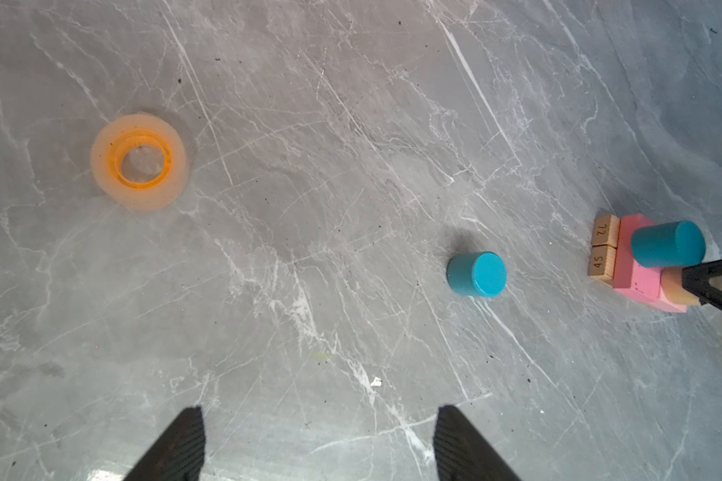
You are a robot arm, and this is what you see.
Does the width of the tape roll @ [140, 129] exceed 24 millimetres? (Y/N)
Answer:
Y
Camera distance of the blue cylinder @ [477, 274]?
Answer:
246 millimetres
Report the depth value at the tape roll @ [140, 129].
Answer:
217 millimetres
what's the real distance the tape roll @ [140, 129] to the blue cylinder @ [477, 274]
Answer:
230 millimetres
